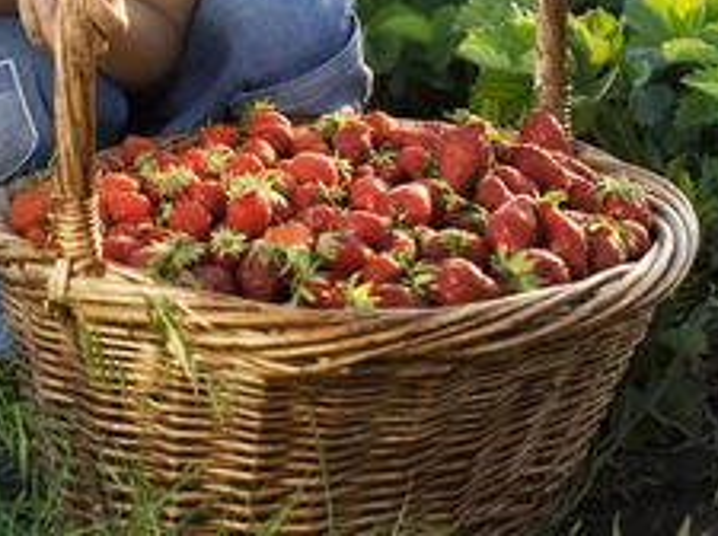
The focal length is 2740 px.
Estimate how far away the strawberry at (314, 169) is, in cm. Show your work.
Endpoints: (287, 167), (342, 174)
Actual size ≈ 5.4 cm
Size in pixels = √((342 − 287)² + (174 − 167)²) = 55 px
Distance = focal length × actual size / size in pixels = 2740 × 5.4 / 55 = 269.0 cm
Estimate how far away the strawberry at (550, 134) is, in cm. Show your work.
Endpoints: (519, 134), (574, 149)
Actual size ≈ 5.8 cm
Size in pixels = √((574 − 519)² + (149 − 134)²) = 57 px
Distance = focal length × actual size / size in pixels = 2740 × 5.8 / 57 = 278.8 cm
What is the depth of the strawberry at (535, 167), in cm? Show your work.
Endpoints: (514, 145), (565, 189)
Actual size ≈ 6.6 cm
Size in pixels = √((565 − 514)² + (189 − 145)²) = 67 px
Distance = focal length × actual size / size in pixels = 2740 × 6.6 / 67 = 269.9 cm
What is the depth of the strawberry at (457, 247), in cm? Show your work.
Endpoints: (419, 242), (486, 246)
Actual size ≈ 6.3 cm
Size in pixels = √((486 − 419)² + (246 − 242)²) = 67 px
Distance = focal length × actual size / size in pixels = 2740 × 6.3 / 67 = 257.6 cm
